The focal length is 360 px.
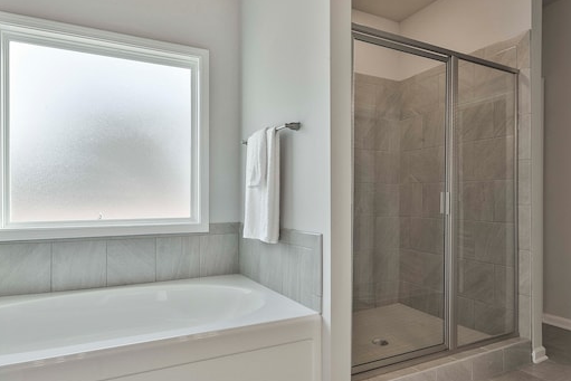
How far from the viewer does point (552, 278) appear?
3292mm

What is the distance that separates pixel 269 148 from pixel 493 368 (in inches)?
76.4

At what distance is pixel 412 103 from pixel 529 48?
829 mm

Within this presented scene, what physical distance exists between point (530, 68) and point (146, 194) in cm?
276

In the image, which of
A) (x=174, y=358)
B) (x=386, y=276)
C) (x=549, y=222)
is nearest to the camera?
(x=174, y=358)

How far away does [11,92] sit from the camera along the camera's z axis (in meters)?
2.05

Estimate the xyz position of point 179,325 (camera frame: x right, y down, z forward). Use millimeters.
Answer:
(-673, 854, 2202)

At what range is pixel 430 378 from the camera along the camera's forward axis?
2.04 m

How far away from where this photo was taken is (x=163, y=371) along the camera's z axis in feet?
4.57

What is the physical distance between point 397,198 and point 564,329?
6.58 feet

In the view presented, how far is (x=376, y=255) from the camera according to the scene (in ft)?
7.85

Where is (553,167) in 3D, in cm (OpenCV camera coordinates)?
(230, -20, 328)

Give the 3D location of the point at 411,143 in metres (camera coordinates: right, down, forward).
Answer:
(0.88, -0.33, 2.60)

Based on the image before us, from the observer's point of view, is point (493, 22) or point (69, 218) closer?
point (69, 218)

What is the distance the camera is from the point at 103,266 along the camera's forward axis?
7.26 ft

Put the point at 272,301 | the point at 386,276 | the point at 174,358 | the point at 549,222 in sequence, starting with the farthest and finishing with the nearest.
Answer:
1. the point at 549,222
2. the point at 386,276
3. the point at 272,301
4. the point at 174,358

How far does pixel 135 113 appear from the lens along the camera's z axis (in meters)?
2.42

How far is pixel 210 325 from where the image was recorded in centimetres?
155

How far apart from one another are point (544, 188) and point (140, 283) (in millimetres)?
3466

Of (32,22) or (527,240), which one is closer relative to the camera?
(32,22)

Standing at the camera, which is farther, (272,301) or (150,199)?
(150,199)

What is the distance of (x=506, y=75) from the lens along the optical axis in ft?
8.63

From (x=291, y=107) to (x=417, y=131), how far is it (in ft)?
3.45
